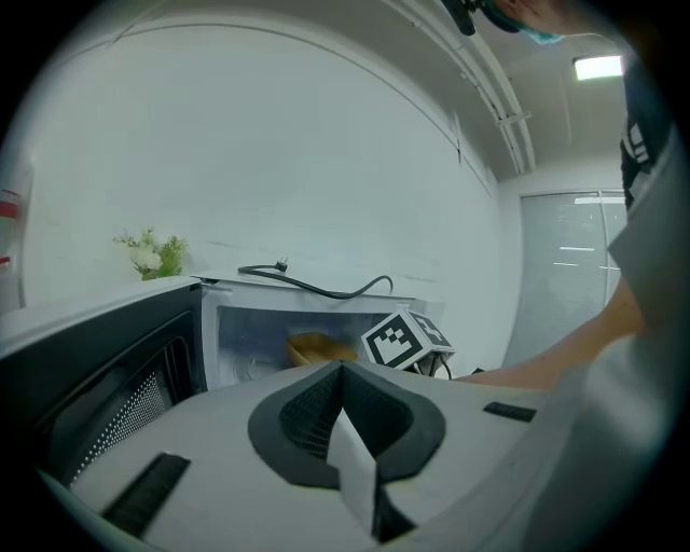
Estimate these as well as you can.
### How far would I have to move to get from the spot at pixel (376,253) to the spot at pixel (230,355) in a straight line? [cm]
61.3 cm

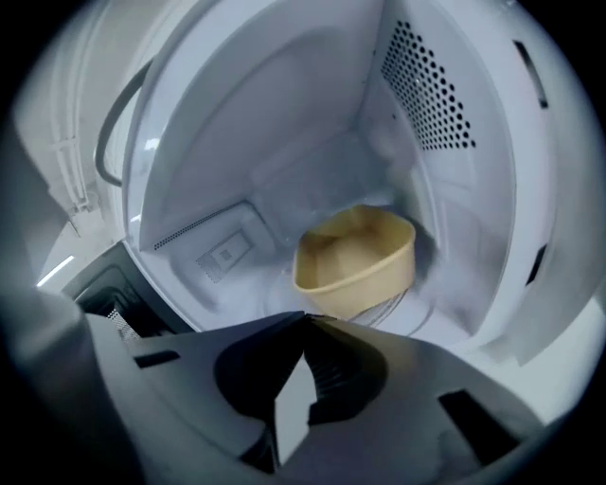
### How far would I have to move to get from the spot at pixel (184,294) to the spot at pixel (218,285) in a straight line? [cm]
6.3 cm

